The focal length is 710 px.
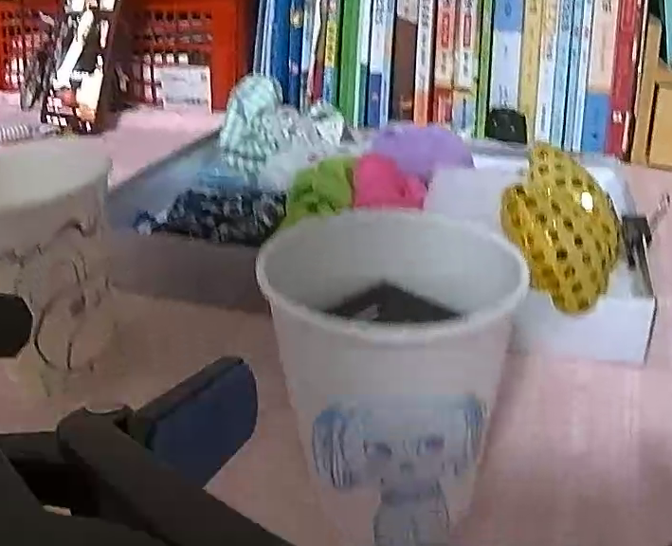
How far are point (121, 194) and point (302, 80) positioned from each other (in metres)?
0.300

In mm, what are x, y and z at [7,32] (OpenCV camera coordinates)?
(-405, -266, 744)

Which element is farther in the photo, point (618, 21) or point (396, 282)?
point (618, 21)

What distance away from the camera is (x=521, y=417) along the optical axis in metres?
0.272

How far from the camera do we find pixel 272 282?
19.9 centimetres

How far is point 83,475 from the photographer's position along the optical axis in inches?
3.33

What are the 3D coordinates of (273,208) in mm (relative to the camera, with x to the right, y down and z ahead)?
(-35, -35, 391)

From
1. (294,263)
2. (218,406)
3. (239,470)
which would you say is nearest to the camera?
(218,406)

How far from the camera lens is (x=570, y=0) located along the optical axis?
0.570 m

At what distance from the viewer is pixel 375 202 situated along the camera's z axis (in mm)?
357

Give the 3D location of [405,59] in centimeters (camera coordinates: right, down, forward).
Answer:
(6.1, -20.0, 63.9)

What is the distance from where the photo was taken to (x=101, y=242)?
0.278 metres

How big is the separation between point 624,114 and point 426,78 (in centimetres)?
18.8

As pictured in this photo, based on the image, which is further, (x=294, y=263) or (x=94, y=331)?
(x=94, y=331)

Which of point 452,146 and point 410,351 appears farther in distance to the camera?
point 452,146

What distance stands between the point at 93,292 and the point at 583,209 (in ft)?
0.731

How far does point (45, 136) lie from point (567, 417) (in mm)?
545

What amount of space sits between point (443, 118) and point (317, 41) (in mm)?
141

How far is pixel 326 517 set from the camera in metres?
0.223

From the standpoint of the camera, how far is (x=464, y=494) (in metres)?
0.215

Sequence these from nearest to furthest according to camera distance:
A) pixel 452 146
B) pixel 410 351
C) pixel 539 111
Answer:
1. pixel 410 351
2. pixel 452 146
3. pixel 539 111

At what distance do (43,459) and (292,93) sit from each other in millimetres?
608

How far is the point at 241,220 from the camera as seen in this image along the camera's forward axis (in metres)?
0.377
